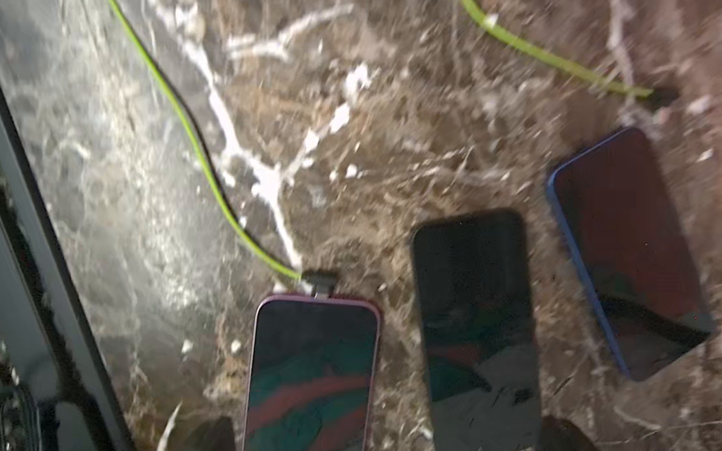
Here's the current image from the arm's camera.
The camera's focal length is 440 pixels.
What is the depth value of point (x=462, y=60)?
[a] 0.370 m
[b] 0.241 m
[b]
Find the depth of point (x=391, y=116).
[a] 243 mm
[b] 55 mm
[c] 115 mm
[a]
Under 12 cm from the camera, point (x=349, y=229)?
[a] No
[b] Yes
[a]
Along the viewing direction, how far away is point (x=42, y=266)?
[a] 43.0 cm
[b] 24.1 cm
[b]
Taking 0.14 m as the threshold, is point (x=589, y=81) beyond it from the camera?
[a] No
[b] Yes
[b]
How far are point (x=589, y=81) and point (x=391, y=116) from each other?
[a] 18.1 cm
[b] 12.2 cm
[b]
